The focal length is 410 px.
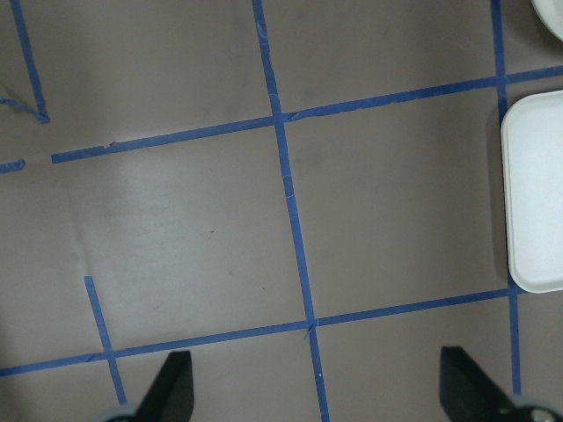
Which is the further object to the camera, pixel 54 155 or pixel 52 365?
pixel 52 365

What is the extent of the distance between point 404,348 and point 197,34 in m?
0.424

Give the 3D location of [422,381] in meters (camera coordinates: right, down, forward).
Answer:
(0.171, 0.208, 0.500)

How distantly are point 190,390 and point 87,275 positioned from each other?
0.380 m

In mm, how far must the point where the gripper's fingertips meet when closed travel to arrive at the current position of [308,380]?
371

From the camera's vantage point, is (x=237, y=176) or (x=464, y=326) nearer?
(x=237, y=176)

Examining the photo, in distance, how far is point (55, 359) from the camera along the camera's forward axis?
49.3 cm

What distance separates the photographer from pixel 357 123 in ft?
1.438

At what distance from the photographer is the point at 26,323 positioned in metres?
0.483

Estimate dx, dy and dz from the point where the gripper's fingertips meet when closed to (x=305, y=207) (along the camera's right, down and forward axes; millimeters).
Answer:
(13, -61, 297)

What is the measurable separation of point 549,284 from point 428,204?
6.86 inches

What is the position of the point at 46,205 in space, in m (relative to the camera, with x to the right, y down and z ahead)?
(-0.263, -0.006, 0.454)

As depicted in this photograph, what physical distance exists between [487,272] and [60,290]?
496 millimetres

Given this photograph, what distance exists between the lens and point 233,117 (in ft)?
1.432

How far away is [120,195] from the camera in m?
0.452

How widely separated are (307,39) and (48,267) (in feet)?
1.259

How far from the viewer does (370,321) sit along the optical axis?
485 millimetres

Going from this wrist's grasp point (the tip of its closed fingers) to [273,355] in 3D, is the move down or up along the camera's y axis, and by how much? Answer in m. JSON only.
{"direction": "down", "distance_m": 0.117}

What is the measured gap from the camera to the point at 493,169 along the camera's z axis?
44.8 cm

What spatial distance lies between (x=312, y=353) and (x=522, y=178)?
0.311 metres

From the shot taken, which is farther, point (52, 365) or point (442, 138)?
point (52, 365)

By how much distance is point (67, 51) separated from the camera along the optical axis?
0.422m

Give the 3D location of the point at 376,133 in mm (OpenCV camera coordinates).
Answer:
(100, -84, 440)

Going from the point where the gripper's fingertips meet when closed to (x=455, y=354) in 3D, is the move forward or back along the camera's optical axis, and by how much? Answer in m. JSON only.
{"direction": "back", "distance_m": 0.024}

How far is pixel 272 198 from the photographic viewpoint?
454mm
